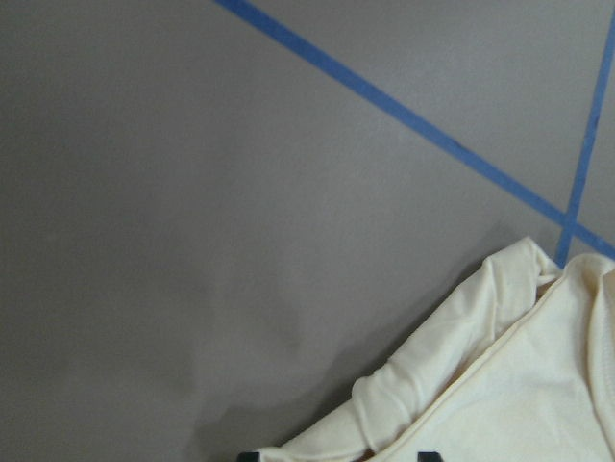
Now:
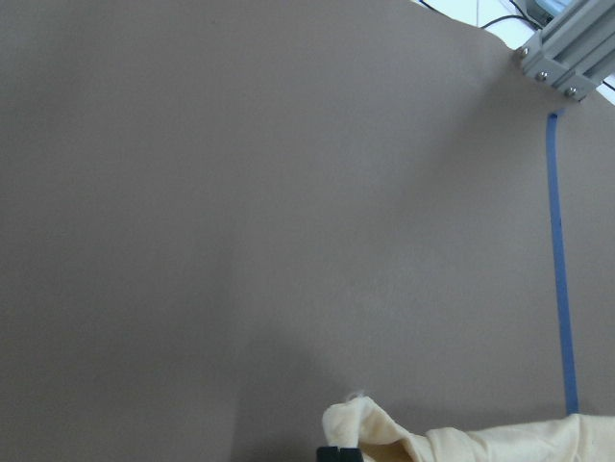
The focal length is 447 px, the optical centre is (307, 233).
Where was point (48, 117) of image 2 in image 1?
out of view
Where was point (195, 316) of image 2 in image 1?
out of view
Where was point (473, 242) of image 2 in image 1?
out of view
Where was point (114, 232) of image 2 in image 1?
out of view
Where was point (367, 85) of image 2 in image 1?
out of view
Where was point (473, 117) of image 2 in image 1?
out of view
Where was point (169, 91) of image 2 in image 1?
out of view
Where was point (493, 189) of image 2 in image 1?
out of view
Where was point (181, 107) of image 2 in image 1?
out of view
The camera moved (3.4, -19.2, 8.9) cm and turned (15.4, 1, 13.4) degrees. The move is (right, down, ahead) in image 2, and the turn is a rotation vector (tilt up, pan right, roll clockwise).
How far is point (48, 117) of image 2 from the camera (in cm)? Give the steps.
In image 1: out of view, so can't triangulate
Depth ~ 23.1 cm
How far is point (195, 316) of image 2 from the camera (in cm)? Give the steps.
In image 1: out of view, so can't triangulate
Depth ~ 21.6 cm
